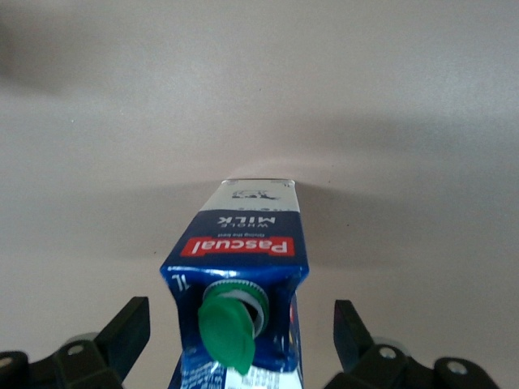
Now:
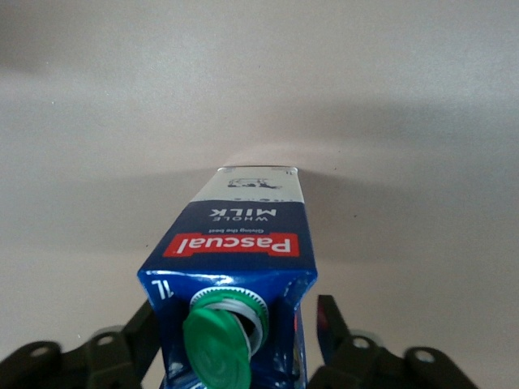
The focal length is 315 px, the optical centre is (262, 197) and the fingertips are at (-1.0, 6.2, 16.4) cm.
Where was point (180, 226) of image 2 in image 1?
[193, 231]
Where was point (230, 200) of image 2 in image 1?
[235, 209]
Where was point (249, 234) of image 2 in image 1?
[252, 238]
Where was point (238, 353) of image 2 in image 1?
[244, 334]
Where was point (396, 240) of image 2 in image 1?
[388, 247]
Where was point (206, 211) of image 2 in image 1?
[214, 218]
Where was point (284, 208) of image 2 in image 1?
[282, 216]
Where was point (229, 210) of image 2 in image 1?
[234, 218]
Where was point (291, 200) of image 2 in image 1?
[288, 210]
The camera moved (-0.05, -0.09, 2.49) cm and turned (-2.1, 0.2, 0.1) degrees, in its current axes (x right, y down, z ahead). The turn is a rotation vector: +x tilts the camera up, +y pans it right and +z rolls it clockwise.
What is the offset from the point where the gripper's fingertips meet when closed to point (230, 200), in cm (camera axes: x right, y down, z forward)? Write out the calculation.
In image 1: (235, 209)
Lens distortion: small
With the camera's turn undone = (235, 209) rotated by (2.1, -0.2, -0.1) degrees = (234, 197)
Disparity in x = 234 − 230 = 4 px, too small to triangulate
Depth by eye ≈ 19.4 cm
Right of the camera = (x − centre x) × depth / focal length = (230 − 262) × 19.4 / 315 = -2.0 cm
Down from the camera = (y − centre y) × depth / focal length = (200 − 197) × 19.4 / 315 = 0.2 cm
From the fingertips = (right, down, depth) − fingertips = (-2.0, 0.2, 19.4) − (-1.0, 6.2, 16.4) = (-1.0, -6.0, 3.0) cm
Between the fingers? no
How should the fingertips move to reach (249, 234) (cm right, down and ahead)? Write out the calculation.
In image 1: (252, 238)
Lens distortion: small
With the camera's turn undone = (252, 238) rotated by (2.1, -0.2, -0.1) degrees = (251, 226)
Disparity in y = 226 − 234 = -8 px, too small to triangulate
Depth by eye ≈ 14.7 cm
Right of the camera = (x − centre x) × depth / focal length = (249 − 262) × 14.7 / 315 = -0.6 cm
Down from the camera = (y − centre y) × depth / focal length = (234 − 197) × 14.7 / 315 = 1.7 cm
From the fingertips = (right, down, depth) − fingertips = (-0.6, 1.7, 14.7) − (-1.0, 6.2, 16.4) = (0.4, -4.5, -1.7) cm
Between the fingers? no
